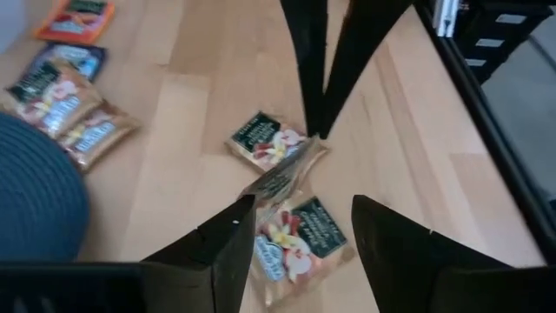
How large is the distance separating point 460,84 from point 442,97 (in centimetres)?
3.6

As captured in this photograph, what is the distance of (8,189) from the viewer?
0.207m

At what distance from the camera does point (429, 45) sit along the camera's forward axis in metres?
0.367

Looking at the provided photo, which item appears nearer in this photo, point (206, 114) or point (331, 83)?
point (331, 83)

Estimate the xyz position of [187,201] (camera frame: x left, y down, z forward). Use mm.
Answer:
(74, 33, 223)

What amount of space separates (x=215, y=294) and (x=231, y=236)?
15mm

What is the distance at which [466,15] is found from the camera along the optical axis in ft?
1.497

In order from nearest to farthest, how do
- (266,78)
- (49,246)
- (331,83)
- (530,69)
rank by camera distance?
(331,83) < (49,246) < (266,78) < (530,69)

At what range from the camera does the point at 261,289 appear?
0.195m

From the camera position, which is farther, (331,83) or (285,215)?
(285,215)

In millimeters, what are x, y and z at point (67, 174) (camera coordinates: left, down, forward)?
(164, 12, 214)

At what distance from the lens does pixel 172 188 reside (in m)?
0.228

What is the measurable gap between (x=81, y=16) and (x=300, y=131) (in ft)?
0.939

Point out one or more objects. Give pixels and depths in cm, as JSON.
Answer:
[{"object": "counter", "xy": [200, 103], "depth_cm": 27.6}]

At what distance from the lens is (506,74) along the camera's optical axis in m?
1.557

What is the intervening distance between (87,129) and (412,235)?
264mm

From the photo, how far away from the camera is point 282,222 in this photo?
0.221 m

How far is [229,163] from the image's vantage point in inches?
9.62
